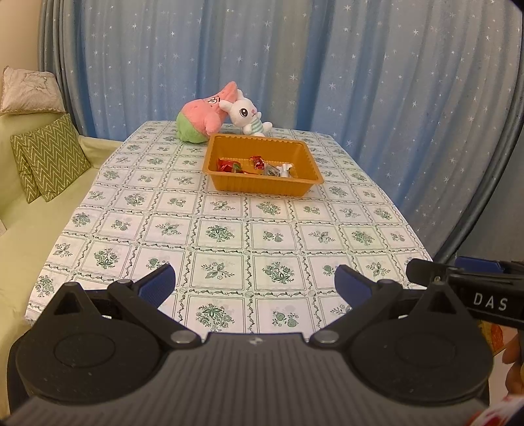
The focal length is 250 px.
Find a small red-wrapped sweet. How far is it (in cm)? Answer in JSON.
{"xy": [258, 162], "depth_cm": 66.3}
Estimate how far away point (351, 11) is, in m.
0.692
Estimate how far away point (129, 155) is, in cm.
65.5
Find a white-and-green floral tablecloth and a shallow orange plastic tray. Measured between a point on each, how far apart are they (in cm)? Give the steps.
White-and-green floral tablecloth: at (229, 229), depth ≈ 47.1 cm
Shallow orange plastic tray: at (262, 187), depth ≈ 55.7 cm
Gap in the image plane ≈ 11.1 cm
Depth gap = 55.7 − 47.1 = 8.6 cm
Distance = √(gap in the image plane² + depth gap²) = √(11.1² + 8.6²) = 14.0 cm
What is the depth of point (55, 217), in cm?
85.2
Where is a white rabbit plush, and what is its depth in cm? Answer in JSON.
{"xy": [247, 115], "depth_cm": 74.9}
